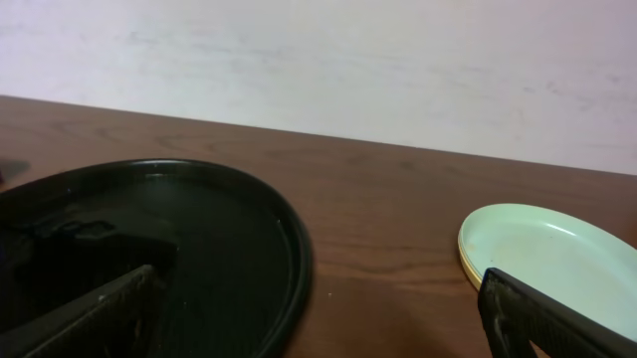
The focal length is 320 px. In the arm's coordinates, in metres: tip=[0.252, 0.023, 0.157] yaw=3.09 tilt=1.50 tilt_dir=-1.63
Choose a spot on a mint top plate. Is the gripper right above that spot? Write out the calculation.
Mint top plate: pixel (542, 253)
Going straight down, the gripper lands: below the picture
Gap right in the picture ≈ 0.264 m
Gap up in the picture ≈ 0.212 m
Picture right, in the arm's axes = (cos(yaw), sin(yaw)) = (cos(3.09), sin(3.09)) = (-0.999, 0.052)
Picture up, in the arm's axes = (-sin(yaw), cos(yaw)) = (-0.052, -0.999)
Move = gap right · picture right + gap up · picture up = 0.264 · (-0.999, 0.052) + 0.212 · (-0.052, -0.999) = (-0.275, -0.198) m
Target = tip + move = (0.252, 0.023) + (-0.275, -0.198) = (-0.023, -0.175) m
Distance to move = √((-0.275)² + (-0.198)²) = 0.339 m
Lined up (within 0.02 m)? 0.339 ≥ 0.02, so no
